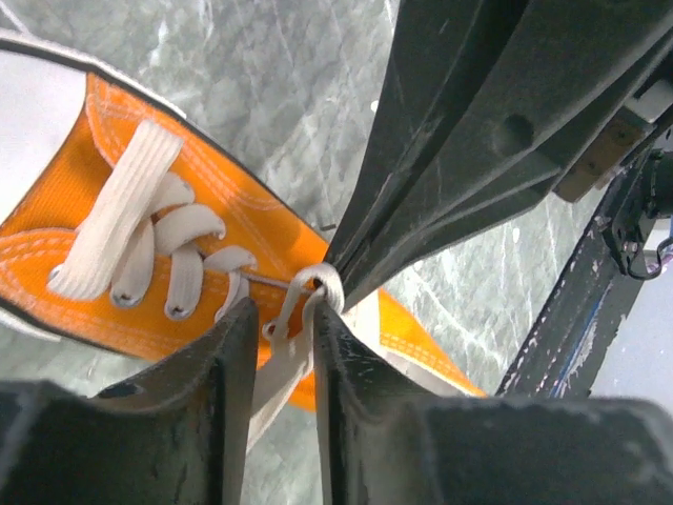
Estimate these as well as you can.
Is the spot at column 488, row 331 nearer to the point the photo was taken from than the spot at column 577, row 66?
No.

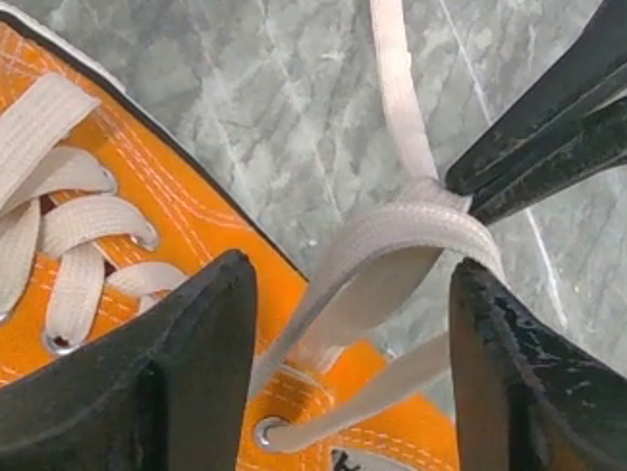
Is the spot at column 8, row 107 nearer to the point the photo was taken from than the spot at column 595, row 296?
Yes.

